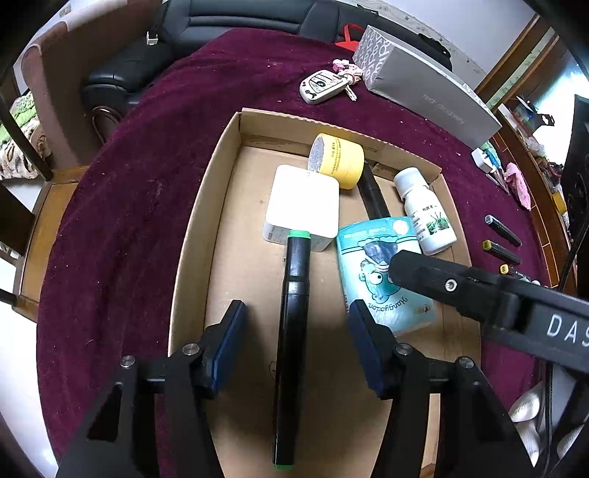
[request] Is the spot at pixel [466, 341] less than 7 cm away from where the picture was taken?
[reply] No
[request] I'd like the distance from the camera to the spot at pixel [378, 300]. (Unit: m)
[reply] 0.126 m
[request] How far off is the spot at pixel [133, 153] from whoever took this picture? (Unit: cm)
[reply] 13.5 cm
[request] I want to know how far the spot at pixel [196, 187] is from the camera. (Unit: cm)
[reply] 14.5 cm
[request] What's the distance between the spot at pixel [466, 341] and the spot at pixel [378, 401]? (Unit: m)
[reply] 0.089 m
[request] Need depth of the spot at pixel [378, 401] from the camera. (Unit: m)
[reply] 0.125 m
